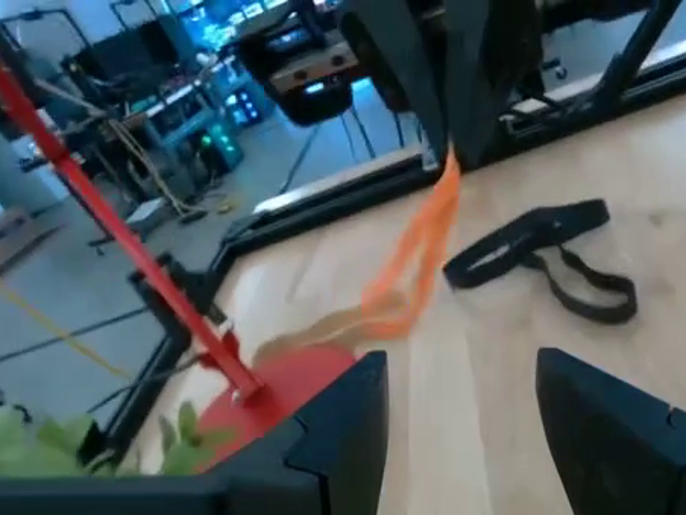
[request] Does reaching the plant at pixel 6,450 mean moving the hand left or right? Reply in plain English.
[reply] The lateral correction needed for the plant at pixel 6,450 is to the left.
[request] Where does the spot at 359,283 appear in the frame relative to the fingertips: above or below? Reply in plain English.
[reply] The spot at 359,283 appears above the fingertips in the frame.
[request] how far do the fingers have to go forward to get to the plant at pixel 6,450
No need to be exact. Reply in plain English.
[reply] The plant at pixel 6,450 lies ahead of the gripper tips, along the gripper axis, by 0.04m.
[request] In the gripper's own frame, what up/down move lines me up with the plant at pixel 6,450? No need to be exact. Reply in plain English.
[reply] The up/down move of the end effector in its own frame that lines it up with the plant at pixel 6,450 is 0.06m down.
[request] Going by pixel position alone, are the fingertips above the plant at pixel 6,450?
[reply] Yes.
